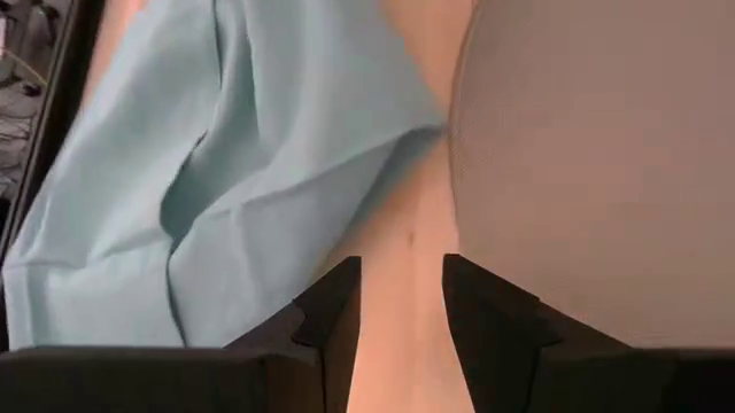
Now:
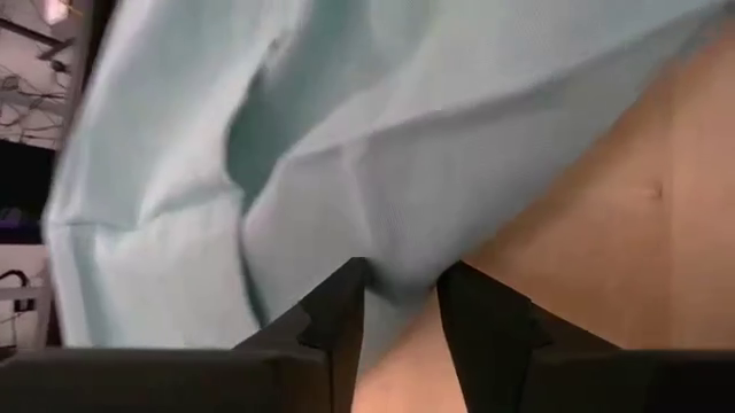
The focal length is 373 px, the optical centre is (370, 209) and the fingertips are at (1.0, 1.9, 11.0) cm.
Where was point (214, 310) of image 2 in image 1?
[146, 326]
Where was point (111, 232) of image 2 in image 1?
[64, 270]
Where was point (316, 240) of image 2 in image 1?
[219, 275]
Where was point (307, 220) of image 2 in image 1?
[214, 262]
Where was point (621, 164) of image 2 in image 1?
[395, 223]
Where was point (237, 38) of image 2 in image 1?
[175, 132]
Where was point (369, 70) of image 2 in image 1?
[257, 157]
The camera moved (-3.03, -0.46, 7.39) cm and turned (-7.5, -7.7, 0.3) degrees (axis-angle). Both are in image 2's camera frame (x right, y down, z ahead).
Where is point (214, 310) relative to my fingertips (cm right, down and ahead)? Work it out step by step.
Match in image 1: (146, 326)
Lens distortion: small
Without the rotation = (146, 326) rotated by (7.5, 7.7, -0.3) degrees = (215, 269)
Shift in y = 269 - 310 = -41 px
Pixels from centre = 269 - 209 = 60 px
Depth = (focal length * move down - pixels from centre * move ahead) / shift = (373 * (-0.46) - 60 * 7.39) / (-41) = (-171.58 - 443.4) / (-41) = -614.98 / (-41) = 15.0 cm
Right of the camera = (x - centre x) * depth / focal length = (214 - 370) * 15.0 / 373 = -6.3 cm
Down from the camera = (y - centre y) * depth / focal length = (310 - 209) * 15.0 / 373 = 4.1 cm
Offset = (right, down, depth) - fingertips = (-6.3, 4.1, 15.0) - (1.0, 1.9, 11.0) = (-7.3, 2.2, 4.0) cm
If I closed now, would that point be between the fingertips? no
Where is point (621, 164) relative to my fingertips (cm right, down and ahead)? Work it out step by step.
Match in image 1: (395, 223)
Lens distortion: small
Without the rotation = (395, 223) rotated by (7.5, 7.7, -0.3) degrees = (446, 174)
Shift in x = 446 - 621 = -175 px
Pixels from centre = 446 - 370 = 76 px
Depth = (focal length * move right - pixels from centre * move ahead) / shift = (373 * (-3.03) - 76 * 7.39) / (-175) = (-1130.19 - 561.64) / (-175) = -1691.83 / (-175) = 9.7 cm
Right of the camera = (x - centre x) * depth / focal length = (621 - 370) * 9.7 / 373 = 6.5 cm
Down from the camera = (y - centre y) * depth / focal length = (164 - 209) * 9.7 / 373 = -1.2 cm
Offset = (right, down, depth) - fingertips = (6.5, -1.2, 9.7) - (1.0, 1.9, 11.0) = (5.5, -3.1, -1.3) cm
If I closed now, would that point be between the fingertips? no
